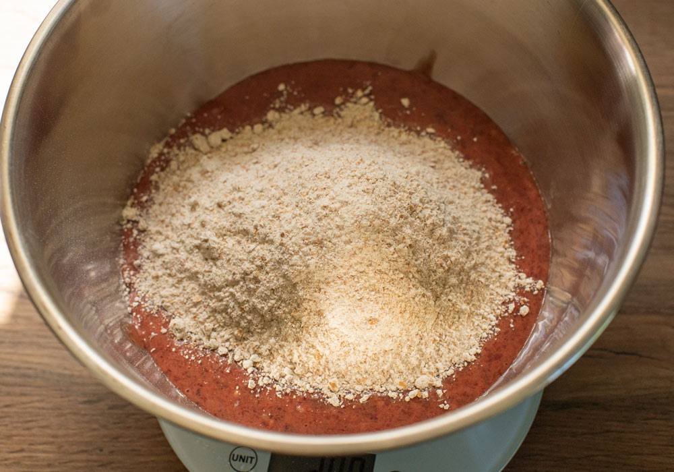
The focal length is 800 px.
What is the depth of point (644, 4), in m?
0.353
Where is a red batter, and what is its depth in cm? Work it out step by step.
Pixel: (422, 114)
Edges: (220, 417), (466, 100)
Span in pixels = √((466 - 220)² + (417 - 100)²) = 401 px
Actual span ≈ 15.8 cm
Distance = focal length · actual span / span in pixels = 800 · 15.8 / 401 = 31.5 cm
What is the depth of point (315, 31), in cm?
33.9
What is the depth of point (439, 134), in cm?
33.6
